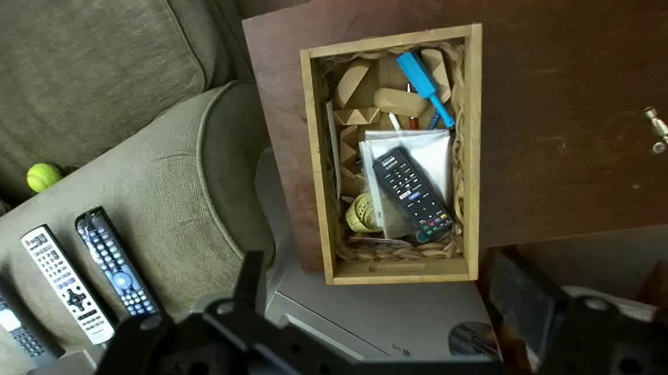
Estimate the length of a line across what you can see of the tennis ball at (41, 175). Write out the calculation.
Physical span ~ 5.9 cm
Edges: (27, 184), (55, 167)
Span in the image = sqrt((55 - 27)**2 + (184 - 167)**2) = 33 px
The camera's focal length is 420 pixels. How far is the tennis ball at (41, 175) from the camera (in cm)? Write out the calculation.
Distance = focal length * physical span / span in the image = 420 * 5.9 / 33 = 75.1 cm
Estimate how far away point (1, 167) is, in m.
0.862
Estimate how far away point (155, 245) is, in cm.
59.2
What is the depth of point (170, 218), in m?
0.581
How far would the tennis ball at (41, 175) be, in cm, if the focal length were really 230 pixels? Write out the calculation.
Distance = focal length * physical span / span in the image = 230 * 5.9 / 33 = 41.1 cm
